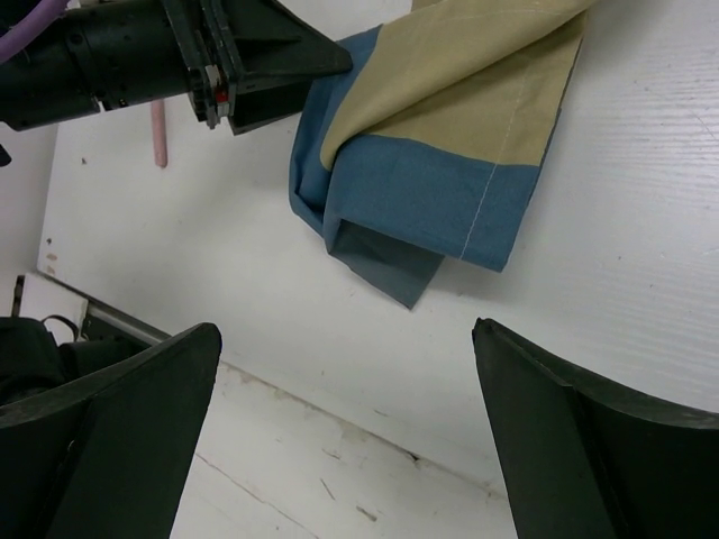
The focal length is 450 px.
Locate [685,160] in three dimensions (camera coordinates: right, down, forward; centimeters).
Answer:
(16.7, -5.8, 22.6)

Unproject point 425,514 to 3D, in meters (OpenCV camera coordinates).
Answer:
(0.042, 0.159, 0.290)

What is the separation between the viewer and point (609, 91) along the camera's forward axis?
24.7cm

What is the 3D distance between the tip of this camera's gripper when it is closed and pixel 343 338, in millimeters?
192

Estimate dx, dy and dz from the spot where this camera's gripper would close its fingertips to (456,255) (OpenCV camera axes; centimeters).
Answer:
(5.4, -2.8, 8.1)

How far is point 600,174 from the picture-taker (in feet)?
0.812

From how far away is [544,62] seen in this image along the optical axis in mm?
235

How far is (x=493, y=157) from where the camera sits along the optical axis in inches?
9.36

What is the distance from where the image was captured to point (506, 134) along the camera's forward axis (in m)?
0.239

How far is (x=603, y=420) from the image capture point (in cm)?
7.0

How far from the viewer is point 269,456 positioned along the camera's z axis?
37.1 cm

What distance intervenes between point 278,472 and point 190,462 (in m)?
0.264

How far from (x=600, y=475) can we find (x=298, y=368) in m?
0.307

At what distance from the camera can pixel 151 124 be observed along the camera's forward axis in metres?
0.496

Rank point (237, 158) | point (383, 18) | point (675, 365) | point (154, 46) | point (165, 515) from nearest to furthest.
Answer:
1. point (165, 515)
2. point (675, 365)
3. point (154, 46)
4. point (383, 18)
5. point (237, 158)

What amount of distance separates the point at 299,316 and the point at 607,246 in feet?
0.745

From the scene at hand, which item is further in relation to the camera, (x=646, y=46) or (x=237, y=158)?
(x=237, y=158)

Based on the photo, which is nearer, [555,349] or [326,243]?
[555,349]

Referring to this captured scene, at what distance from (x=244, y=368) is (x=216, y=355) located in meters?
0.260

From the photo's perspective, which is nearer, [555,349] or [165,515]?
[165,515]

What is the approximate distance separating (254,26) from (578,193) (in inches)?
8.37

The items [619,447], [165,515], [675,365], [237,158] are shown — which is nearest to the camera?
[619,447]

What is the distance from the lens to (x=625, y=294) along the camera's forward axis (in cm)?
23.8

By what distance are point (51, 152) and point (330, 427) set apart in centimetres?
60.4

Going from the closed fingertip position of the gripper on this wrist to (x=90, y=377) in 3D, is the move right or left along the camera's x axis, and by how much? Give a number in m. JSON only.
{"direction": "left", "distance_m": 0.054}

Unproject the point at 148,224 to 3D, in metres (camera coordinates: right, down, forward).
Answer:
(-0.235, -0.054, 0.488)

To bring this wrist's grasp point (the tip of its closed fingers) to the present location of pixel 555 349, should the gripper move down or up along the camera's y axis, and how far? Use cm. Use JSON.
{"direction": "down", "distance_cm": 2.5}
